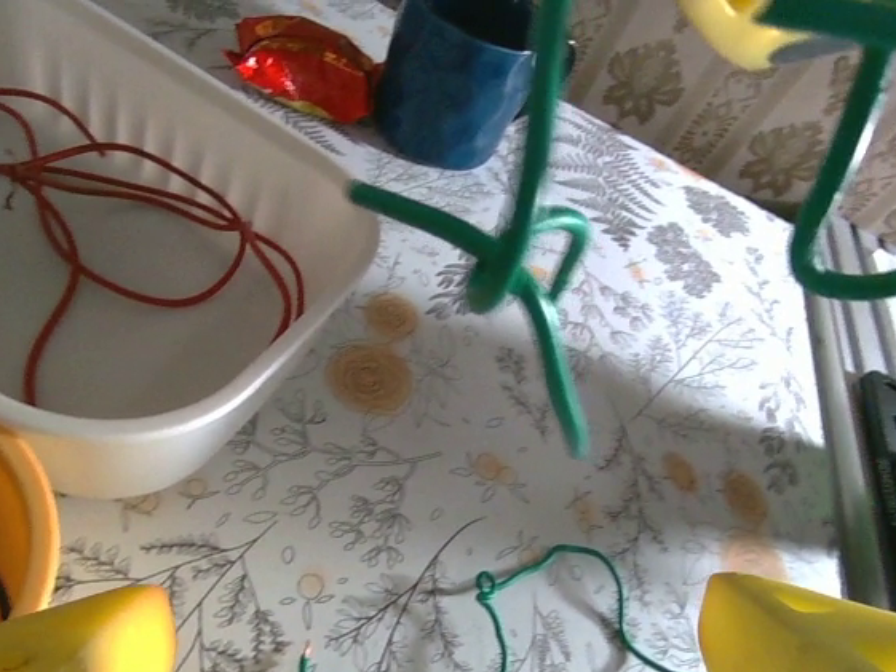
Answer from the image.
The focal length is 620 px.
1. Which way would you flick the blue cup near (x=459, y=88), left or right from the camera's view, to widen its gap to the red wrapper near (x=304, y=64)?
Right.
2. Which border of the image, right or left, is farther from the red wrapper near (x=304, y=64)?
Right.
